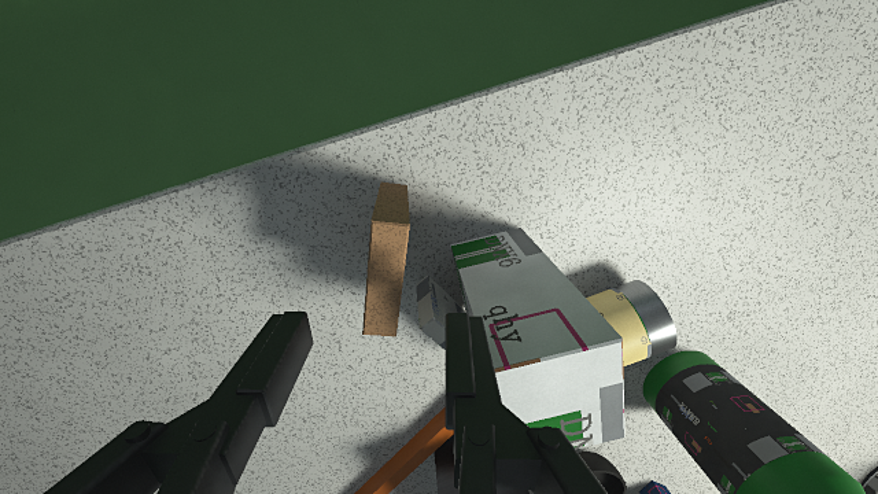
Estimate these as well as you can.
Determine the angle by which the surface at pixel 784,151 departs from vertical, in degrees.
~90°

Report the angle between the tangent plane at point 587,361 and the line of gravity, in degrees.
~90°

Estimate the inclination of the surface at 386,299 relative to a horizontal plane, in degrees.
~0°

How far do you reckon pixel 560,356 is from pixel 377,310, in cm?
~7.3 cm

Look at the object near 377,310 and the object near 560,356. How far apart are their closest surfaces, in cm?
~2.9 cm

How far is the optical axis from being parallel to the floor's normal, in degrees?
~23°

